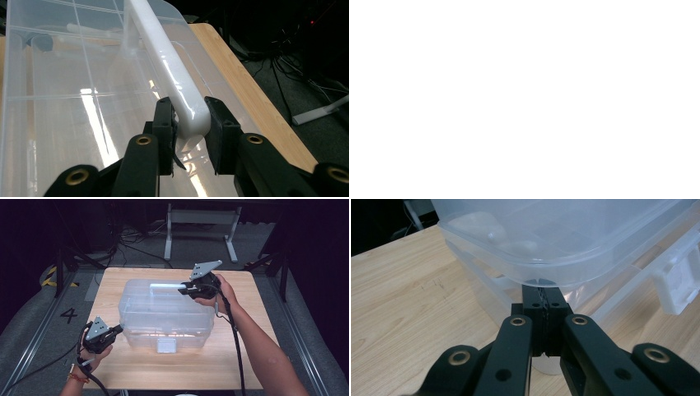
**How much farther from the viewer is the spot at (x=257, y=99) than the spot at (x=222, y=132)? I need it in metres. A rough figure will do.**
Around 0.36 m, I think.

**Say which is more distant from the camera: the spot at (x=258, y=74) or the spot at (x=229, y=146).**
That would be the spot at (x=258, y=74).

**The spot at (x=288, y=145) vs the spot at (x=256, y=69), which is nearer the lens?**
The spot at (x=288, y=145) is closer.

**At what distance from the camera does the spot at (x=275, y=88) appear? I need it in metres. A rough figure will do.**
1.46 m from the camera.

**Next, the distance between the spot at (x=256, y=69) and the spot at (x=257, y=99). I need it in metres. A rough figure will do.**
Roughly 1.24 m in a straight line.

**In the actual world, the spot at (x=222, y=132) is how far from the spot at (x=288, y=145)? I need it in metres. A rough figure will do.**
It's about 0.39 m.

